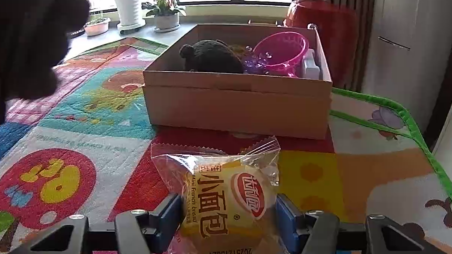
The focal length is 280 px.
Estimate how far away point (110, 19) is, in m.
3.01
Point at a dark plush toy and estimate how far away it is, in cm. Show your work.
Location: (211, 57)
Endpoints: (179, 54), (237, 57)
Apparent size = √((237 − 179)² + (57 − 54)²) = 58 px
Real size ≈ 7.1 cm
Distance from the camera = focal length × real size ÷ apparent size = 280 × 7.1 ÷ 58 = 34.3 cm
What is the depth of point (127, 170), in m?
0.26
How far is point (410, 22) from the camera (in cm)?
73.9
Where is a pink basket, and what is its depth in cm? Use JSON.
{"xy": [282, 49], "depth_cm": 37.9}
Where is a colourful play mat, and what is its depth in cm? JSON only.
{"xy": [73, 143], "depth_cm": 29.4}
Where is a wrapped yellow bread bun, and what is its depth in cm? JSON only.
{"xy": [226, 202], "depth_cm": 11.9}
